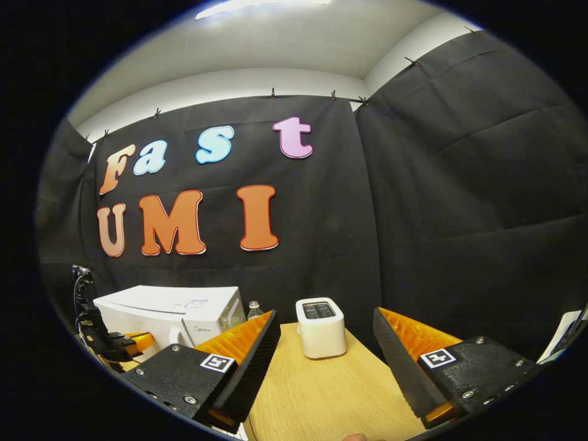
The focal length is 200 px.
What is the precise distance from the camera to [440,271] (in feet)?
1.777

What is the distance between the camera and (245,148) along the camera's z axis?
843mm

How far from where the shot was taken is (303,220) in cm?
84.5

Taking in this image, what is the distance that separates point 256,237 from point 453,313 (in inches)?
33.31

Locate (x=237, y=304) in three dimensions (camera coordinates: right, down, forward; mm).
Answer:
(-171, 271, 507)

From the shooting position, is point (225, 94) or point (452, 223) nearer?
point (452, 223)

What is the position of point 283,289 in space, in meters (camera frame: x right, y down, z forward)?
(-0.051, 0.334, 0.791)

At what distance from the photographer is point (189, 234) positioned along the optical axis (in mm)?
751

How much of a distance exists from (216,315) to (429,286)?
724mm

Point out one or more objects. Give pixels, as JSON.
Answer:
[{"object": "table", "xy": [327, 392]}]

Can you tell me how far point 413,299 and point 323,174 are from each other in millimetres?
766

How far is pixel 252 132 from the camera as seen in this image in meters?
0.860

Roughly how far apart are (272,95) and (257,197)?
2.371 ft

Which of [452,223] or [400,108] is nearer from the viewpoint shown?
[452,223]

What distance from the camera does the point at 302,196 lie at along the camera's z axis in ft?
2.834

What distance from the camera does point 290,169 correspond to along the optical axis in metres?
0.872

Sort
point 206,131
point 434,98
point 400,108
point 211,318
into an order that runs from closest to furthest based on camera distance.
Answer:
point 211,318
point 434,98
point 400,108
point 206,131

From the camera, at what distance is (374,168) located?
91.9 centimetres
